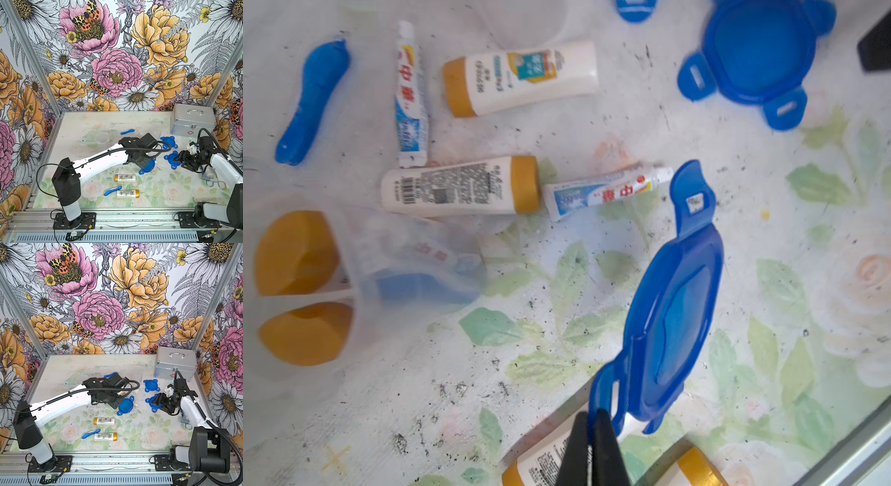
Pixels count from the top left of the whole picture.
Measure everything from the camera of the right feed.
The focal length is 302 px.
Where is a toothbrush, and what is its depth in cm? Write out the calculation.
Position in the image: (314, 100)
Opposite edges: (280, 162), (338, 39)
Apparent size = √((338 - 280)² + (162 - 39)²) = 136 px
Actual size ≈ 10.4 cm
Distance from the camera = focal length · actual size / apparent size = 302 · 10.4 / 136 = 23.1 cm
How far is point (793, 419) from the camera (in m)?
0.24
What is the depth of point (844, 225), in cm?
23.7
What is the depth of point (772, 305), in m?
0.24
